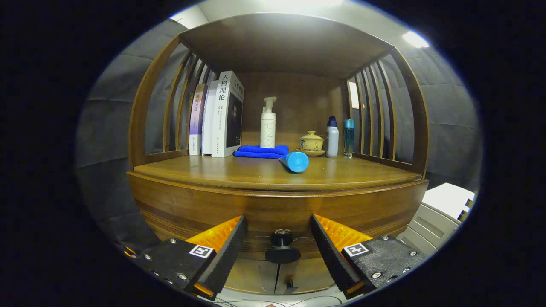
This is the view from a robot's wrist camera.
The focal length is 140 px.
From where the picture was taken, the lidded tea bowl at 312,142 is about 38.6 centimetres away.
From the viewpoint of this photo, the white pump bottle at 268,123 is 38.2 centimetres away.
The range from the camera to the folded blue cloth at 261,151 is 35.1 centimetres.
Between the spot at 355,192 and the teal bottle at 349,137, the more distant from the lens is the teal bottle at 349,137.
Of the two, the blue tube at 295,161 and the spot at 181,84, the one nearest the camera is the blue tube at 295,161.
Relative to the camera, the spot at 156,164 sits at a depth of 19.8 centimetres.
